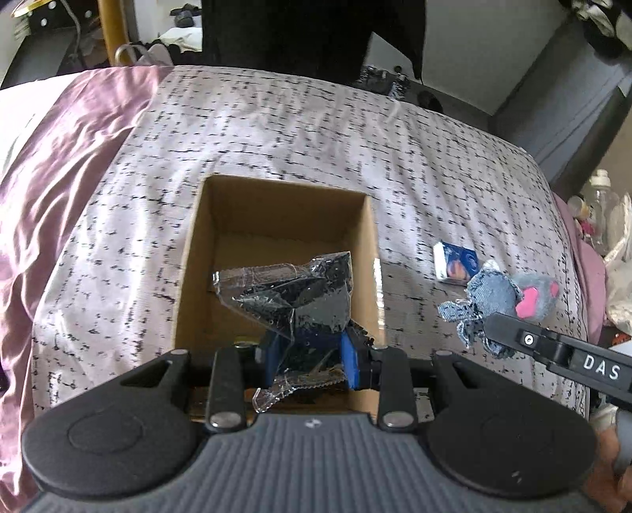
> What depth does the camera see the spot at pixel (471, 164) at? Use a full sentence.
From where the picture was taken, the spot at pixel (471, 164) is about 46.9cm away.
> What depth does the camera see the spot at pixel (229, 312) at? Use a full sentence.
From where the picture was taken, the spot at pixel (229, 312) is about 28.5cm away.
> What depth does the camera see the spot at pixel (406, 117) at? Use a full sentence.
From where the picture was taken, the spot at pixel (406, 117) is about 47.9cm away.
